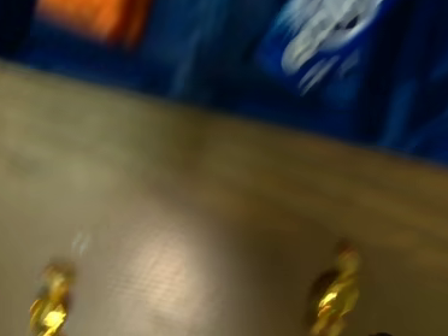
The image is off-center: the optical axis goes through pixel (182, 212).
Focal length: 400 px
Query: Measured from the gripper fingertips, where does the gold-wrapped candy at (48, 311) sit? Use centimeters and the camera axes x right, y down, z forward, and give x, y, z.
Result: [-8.2, 3.0, 14.1]
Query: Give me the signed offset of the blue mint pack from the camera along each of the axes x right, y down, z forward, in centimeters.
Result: [6.1, -8.0, 17.2]
